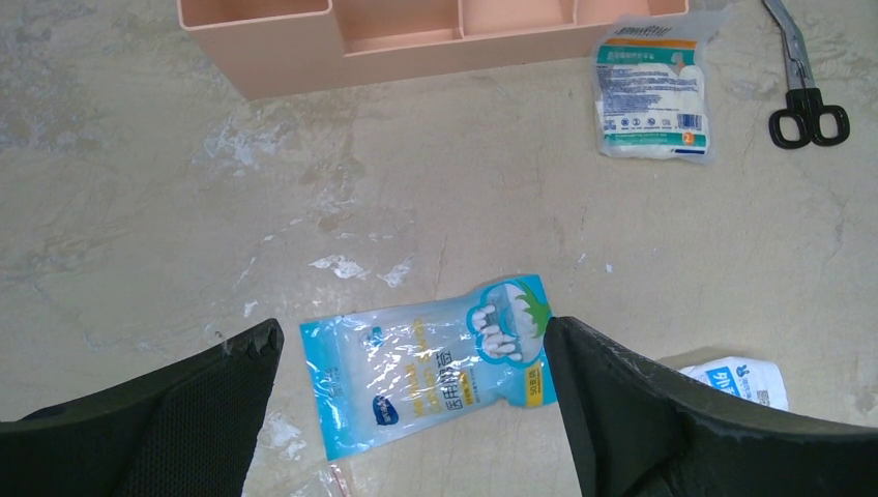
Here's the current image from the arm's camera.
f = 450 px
Give the along-axis distance from the fingertip plane to the white printed packet near (653, 121). [inches]
roughly 8.3 inches
Left or right of the claw is the glossy blue packet near (415, 362)?
left
what sideways move puts the gripper in line with the white printed packet near (653, 121)? [inches]
right: 6.4 inches
How far forward must the end effector still travel before its fingertips come level with the glossy blue packet near (415, 362)? [inches]
roughly 2.6 inches
